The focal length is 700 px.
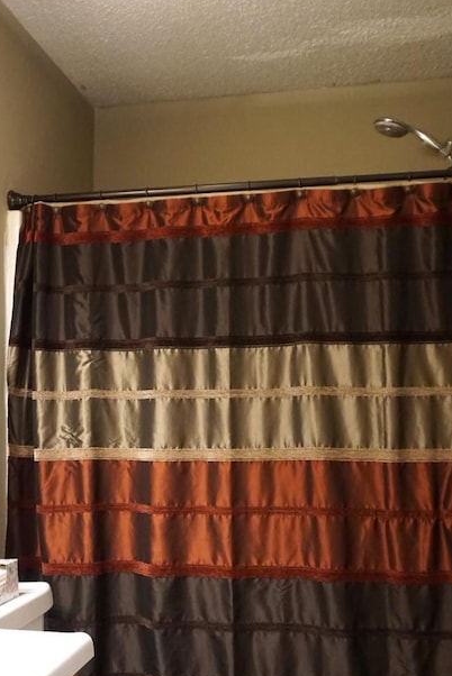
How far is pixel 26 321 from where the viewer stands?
216 centimetres

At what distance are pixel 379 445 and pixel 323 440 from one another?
0.52ft

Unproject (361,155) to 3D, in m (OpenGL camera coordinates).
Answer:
(0.52, 0.69, -2.77)

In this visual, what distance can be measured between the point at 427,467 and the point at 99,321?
41.6 inches

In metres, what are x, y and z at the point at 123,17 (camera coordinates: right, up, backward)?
(-0.33, 1.01, -2.31)

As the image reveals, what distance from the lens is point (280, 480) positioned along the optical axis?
79.6 inches

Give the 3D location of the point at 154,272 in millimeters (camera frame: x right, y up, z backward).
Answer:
(-216, 195, -2141)

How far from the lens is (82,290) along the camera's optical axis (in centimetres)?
216

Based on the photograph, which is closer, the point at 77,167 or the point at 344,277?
the point at 344,277

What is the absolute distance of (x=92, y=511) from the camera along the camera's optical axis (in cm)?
206

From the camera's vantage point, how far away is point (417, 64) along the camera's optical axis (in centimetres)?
263

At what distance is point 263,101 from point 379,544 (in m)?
1.77

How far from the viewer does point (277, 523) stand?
2.01m

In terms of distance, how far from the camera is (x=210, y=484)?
204cm

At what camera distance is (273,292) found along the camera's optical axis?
6.83 ft

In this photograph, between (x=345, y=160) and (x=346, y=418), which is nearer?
(x=346, y=418)

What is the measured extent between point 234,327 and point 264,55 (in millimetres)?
1065

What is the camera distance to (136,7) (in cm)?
226

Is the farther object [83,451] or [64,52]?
[64,52]

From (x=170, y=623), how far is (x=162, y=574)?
0.50ft

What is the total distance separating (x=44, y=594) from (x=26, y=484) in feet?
1.25
